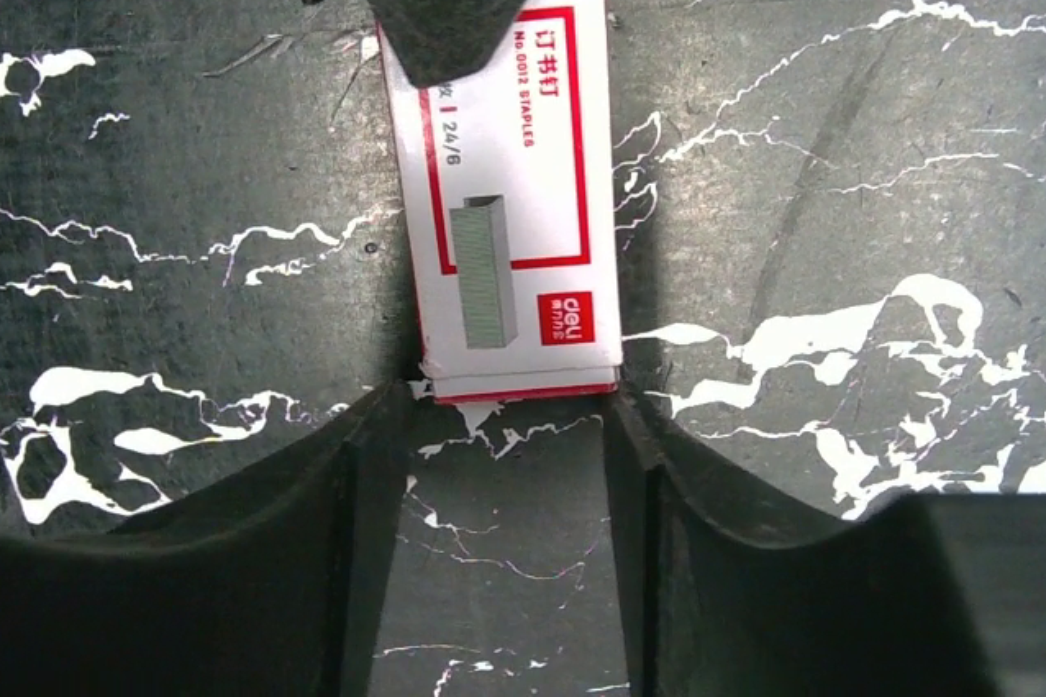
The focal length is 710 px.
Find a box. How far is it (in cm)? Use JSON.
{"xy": [502, 135], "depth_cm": 12.2}
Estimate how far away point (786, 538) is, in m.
0.066
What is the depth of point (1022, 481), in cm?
15.7
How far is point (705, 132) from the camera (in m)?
0.134
